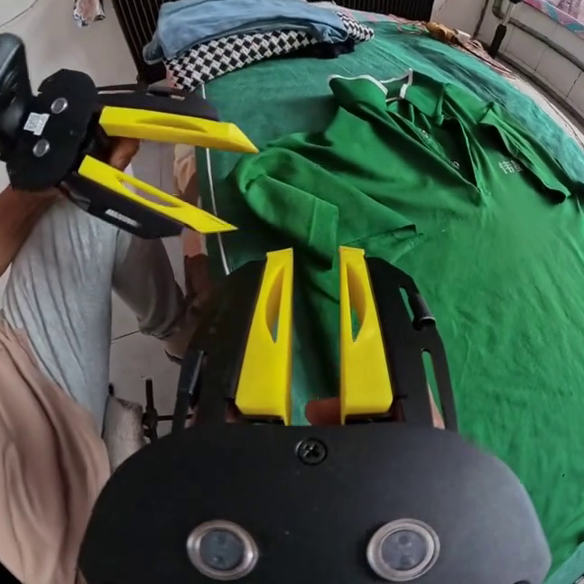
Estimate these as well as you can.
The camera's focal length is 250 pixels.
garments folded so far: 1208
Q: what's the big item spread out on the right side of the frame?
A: It's a green collared shirt laid out flat.
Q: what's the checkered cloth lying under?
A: It's under some folded blue fabric.
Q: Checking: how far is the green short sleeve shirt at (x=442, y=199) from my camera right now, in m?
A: 0.266m
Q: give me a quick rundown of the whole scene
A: Two black grippers with yellow jaws are held over a bed where a green collared shirt is spread out. A pile of folded fabric sits at the far end. Part of a person in light grey clothing shows on the left, with a tiled floor below.
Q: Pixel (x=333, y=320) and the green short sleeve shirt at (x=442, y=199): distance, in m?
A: 0.210m
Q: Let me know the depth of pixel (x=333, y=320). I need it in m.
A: 0.224m
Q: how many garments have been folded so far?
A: 1208 garments
